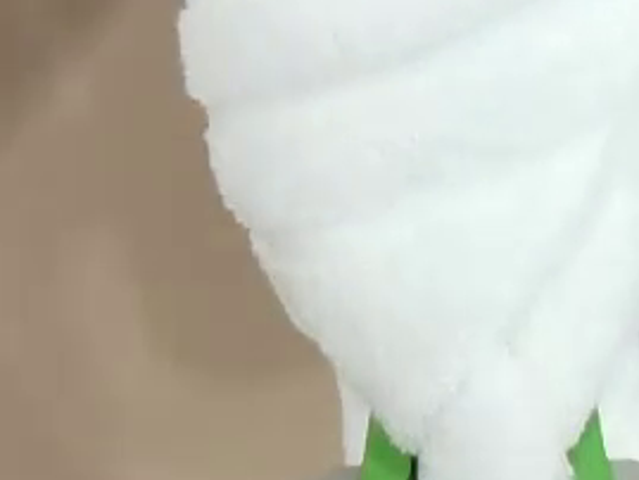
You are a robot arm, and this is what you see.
the spot at pixel x=243, y=352 depth (from camera): 0.344m.
the spot at pixel x=324, y=177 vs the spot at pixel x=34, y=124 farther: The spot at pixel x=34, y=124.
the spot at pixel x=157, y=112 depth value: 0.338m.
viewer distance to the spot at pixel x=136, y=160: 0.337m.
the spot at pixel x=383, y=131 range from camera: 0.100m.
